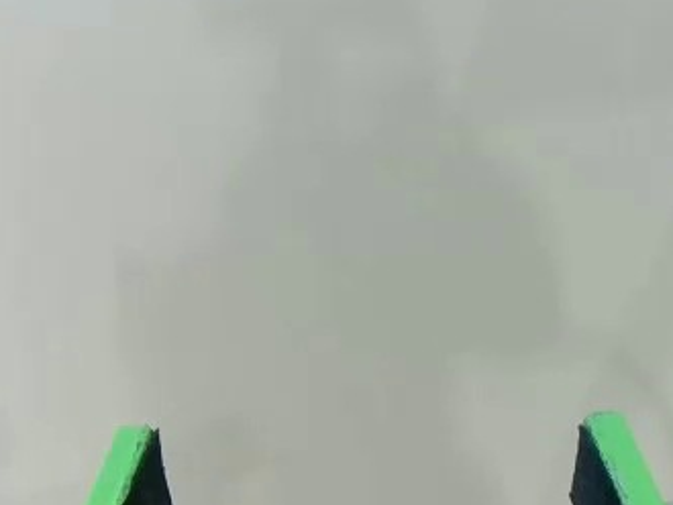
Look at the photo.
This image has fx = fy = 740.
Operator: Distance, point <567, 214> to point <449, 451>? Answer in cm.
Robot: 9.4 centimeters
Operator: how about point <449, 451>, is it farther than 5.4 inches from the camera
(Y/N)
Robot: Y
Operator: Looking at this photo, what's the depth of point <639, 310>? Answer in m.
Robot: 0.246 meters
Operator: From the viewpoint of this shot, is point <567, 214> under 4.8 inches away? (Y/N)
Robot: N
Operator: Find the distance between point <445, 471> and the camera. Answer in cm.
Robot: 25.1 centimeters
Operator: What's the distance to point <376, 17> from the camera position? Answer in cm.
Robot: 27.2 centimeters
